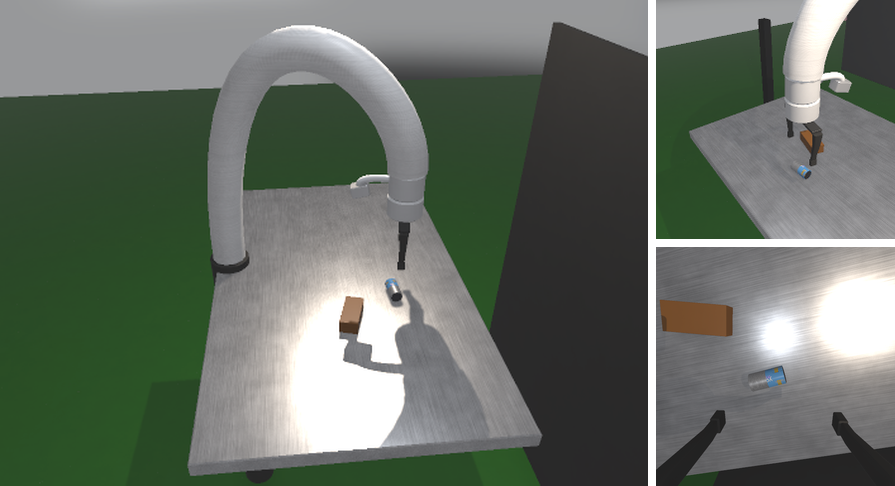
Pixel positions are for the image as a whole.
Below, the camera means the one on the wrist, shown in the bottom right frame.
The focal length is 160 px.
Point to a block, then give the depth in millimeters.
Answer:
(696, 318), 192 millimeters

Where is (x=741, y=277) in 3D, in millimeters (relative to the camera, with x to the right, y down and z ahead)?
(-44, -117, 203)

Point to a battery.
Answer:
[767, 378]

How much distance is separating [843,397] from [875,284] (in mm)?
159

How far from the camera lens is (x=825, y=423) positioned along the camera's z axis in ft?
0.828

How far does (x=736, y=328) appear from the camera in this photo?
0.722ft

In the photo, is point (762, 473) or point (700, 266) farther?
point (762, 473)

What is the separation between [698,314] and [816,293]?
6.03 inches

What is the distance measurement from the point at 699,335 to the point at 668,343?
0.049 m

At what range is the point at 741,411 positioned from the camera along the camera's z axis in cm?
25.3

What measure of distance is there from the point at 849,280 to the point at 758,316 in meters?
0.126

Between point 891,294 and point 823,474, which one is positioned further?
point 823,474

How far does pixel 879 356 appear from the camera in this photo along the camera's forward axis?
22.2cm

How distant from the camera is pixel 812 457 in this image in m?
0.270

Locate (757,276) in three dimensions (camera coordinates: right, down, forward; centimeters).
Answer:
(-2.4, -11.7, 20.2)

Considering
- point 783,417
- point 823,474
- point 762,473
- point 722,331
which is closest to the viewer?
point 722,331

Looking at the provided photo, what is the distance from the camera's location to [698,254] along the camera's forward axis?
0.199 metres

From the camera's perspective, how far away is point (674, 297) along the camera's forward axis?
213 millimetres

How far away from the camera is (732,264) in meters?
0.200
